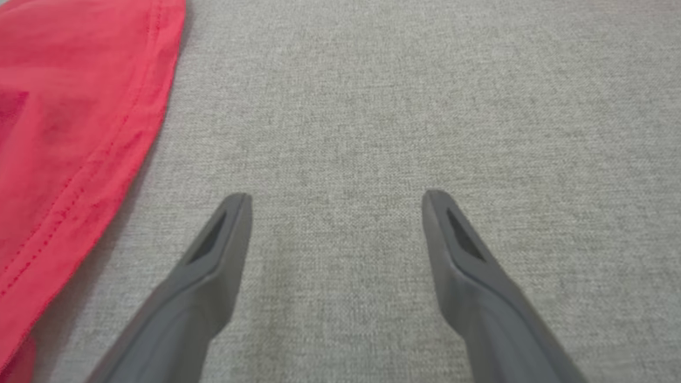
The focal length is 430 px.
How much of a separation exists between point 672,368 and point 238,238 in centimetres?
10.8

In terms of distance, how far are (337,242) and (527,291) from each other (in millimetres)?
56

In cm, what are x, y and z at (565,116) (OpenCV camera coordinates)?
(8.4, -2.8, 15.5)

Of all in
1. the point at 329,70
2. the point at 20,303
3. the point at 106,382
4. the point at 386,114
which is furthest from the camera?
the point at 329,70

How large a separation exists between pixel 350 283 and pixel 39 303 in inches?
3.43

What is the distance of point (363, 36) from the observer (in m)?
0.20

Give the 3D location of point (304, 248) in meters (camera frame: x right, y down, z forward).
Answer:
(-0.011, 0.018, 0.136)

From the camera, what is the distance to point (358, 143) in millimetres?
159

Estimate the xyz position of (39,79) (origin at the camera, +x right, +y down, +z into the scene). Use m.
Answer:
(-0.119, -0.044, 0.167)

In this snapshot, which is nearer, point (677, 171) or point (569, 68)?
point (677, 171)

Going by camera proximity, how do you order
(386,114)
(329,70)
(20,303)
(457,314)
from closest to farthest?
(457,314)
(20,303)
(386,114)
(329,70)

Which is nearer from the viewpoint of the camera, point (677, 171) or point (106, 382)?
point (106, 382)

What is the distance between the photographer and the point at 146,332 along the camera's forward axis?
0.07 metres

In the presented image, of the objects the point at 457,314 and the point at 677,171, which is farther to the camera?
the point at 677,171

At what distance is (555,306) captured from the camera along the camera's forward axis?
0.377ft

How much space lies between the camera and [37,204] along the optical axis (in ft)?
0.45

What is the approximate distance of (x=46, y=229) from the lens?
0.13 m

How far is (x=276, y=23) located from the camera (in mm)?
227

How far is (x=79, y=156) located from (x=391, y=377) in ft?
0.41

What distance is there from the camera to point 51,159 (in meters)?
0.14

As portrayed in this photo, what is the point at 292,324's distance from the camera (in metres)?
0.12
